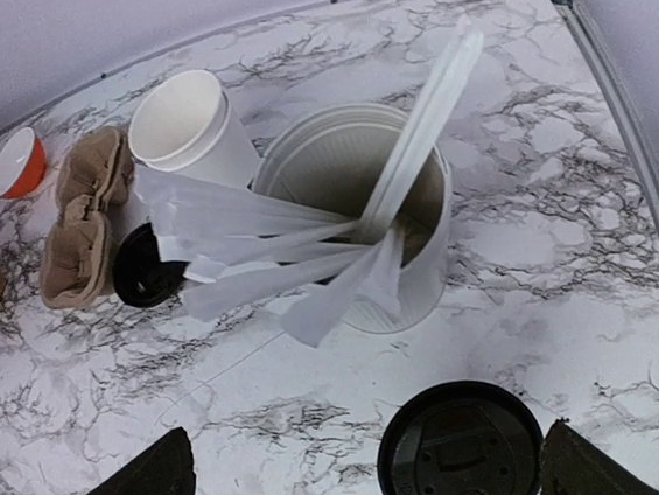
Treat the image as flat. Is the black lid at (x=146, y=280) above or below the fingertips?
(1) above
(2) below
(1) above
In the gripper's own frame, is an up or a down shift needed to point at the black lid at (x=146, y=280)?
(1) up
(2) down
(2) down
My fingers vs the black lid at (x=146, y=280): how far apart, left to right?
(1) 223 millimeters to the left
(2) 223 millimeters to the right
(1) 223 millimeters to the left
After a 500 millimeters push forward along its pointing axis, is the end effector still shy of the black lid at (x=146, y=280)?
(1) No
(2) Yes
(1) No
